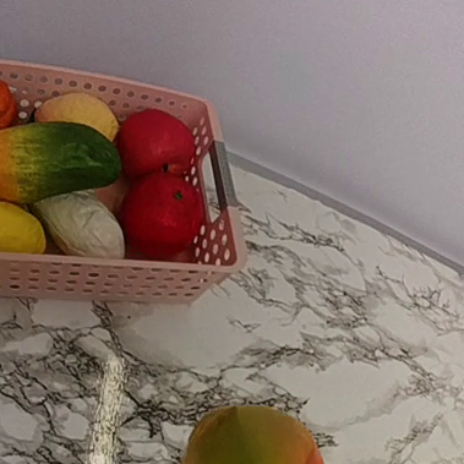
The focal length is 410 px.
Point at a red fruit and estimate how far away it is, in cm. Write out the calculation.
Location: (163, 205)
Edges: (139, 250), (183, 179)
Size in pixels = sqrt((183 - 139)**2 + (250 - 179)**2) = 84 px
True size ~ 7.3 cm
Distance from the camera = focal length * true size / size in pixels = 410 * 7.3 / 84 = 35.6 cm
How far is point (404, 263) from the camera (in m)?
0.599
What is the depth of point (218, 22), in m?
0.374
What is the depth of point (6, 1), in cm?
33.2
